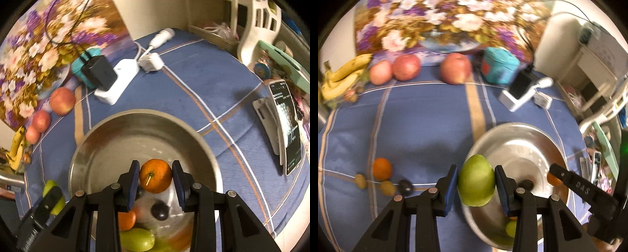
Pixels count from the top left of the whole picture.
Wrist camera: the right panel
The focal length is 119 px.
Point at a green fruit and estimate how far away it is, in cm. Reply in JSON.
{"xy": [476, 183], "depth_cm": 9.4}
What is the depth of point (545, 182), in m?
0.206
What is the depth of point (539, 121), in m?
0.279
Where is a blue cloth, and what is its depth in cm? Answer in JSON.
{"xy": [426, 120], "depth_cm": 20.7}
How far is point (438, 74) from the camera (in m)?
0.273
